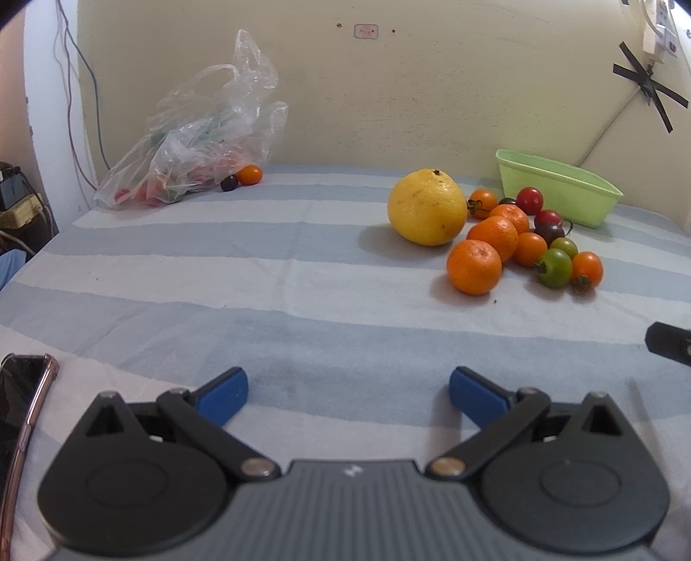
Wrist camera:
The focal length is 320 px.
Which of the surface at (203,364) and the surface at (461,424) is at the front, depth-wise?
the surface at (461,424)
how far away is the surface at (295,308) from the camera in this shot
7.5 inches
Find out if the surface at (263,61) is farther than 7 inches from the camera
yes
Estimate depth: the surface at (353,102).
16.0 inches
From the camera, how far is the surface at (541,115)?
14.8 inches
